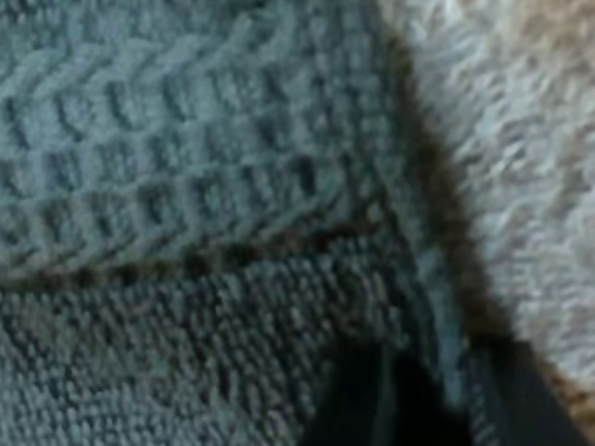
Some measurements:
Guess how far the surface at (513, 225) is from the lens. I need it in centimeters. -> Around 10.3 cm
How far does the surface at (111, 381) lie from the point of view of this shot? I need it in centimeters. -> Around 13.7 cm
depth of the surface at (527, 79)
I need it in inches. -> Around 3.8 in
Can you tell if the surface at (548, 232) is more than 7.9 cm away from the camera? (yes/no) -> Yes
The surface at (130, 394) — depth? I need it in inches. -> Around 5.4 in
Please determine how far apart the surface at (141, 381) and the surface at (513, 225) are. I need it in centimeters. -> Around 5.5 cm
